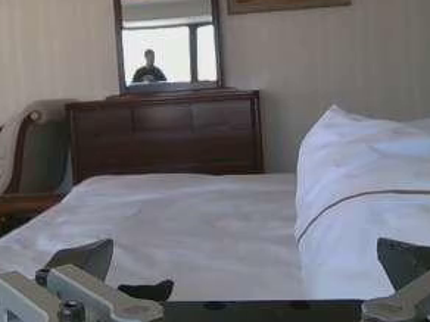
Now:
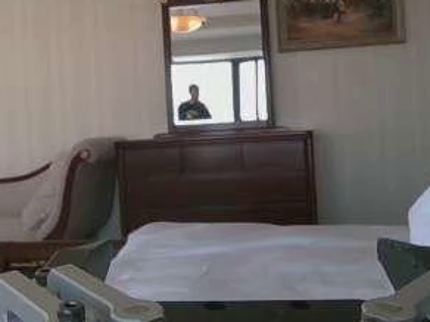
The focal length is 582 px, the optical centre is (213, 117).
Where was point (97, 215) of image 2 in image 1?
[50, 175]
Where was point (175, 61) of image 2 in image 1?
[128, 25]
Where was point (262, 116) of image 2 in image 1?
[212, 78]
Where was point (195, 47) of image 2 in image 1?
[148, 11]
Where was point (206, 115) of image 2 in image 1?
[161, 78]
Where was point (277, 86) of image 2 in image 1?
[226, 48]
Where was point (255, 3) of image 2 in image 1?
out of view
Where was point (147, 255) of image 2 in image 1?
[86, 202]
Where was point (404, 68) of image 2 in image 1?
[348, 29]
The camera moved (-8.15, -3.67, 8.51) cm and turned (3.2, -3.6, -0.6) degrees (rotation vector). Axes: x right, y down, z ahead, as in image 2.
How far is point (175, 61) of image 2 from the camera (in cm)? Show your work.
In image 1: (128, 25)
Lens distortion: small
With the camera's turn undone = (128, 25) rotated by (-3.2, 3.6, 0.6) degrees = (166, 58)
Parallax in x = 166 − 175 = -9 px, too small to triangulate
Depth by eye ≈ 379.7 cm
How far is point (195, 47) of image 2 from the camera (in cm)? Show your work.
In image 1: (148, 11)
Lens distortion: small
With the camera's turn undone = (148, 11) rotated by (-3.2, 3.6, 0.6) degrees = (186, 44)
Parallax in x = 186 − 195 = -9 px, too small to triangulate
Depth by eye ≈ 377.7 cm
